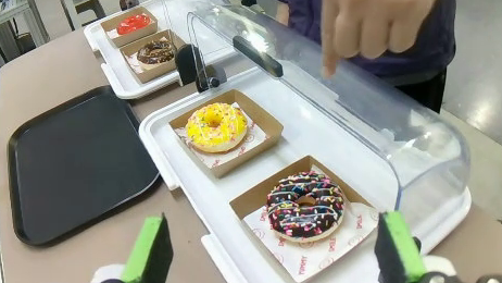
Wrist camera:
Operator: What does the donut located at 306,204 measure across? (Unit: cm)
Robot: 9.1 cm
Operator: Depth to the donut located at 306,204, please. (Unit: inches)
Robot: 17.4 in
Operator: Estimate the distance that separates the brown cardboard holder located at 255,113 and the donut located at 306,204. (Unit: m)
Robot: 0.217 m
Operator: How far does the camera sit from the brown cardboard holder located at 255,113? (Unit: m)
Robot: 0.626 m
